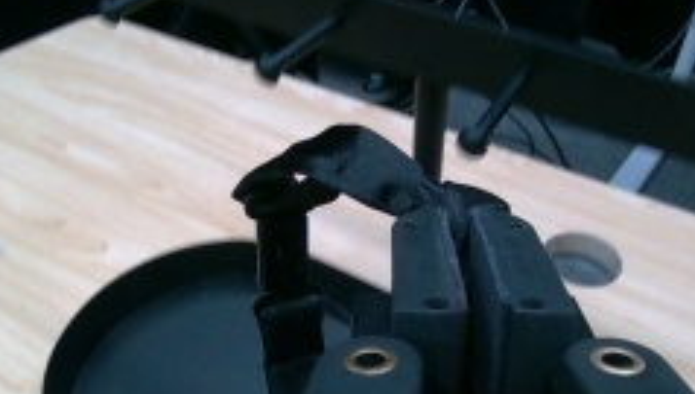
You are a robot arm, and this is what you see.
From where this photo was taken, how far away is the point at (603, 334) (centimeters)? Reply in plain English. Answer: Looking through the camera, the point at (603, 334) is about 33.7 cm away.
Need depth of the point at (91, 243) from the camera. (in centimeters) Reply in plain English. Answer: The point at (91, 243) lies at roughly 41.2 cm from the camera.
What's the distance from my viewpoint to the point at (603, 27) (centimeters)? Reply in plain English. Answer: From where the picture was taken, the point at (603, 27) is about 192.0 cm away.
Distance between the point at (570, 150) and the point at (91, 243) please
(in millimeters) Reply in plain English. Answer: A string stretched from the point at (570, 150) to the point at (91, 243) would measure 1395 mm.
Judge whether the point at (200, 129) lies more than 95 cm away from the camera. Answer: Nope.
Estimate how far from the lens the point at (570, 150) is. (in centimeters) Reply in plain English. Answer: The depth of the point at (570, 150) is 159.0 cm.
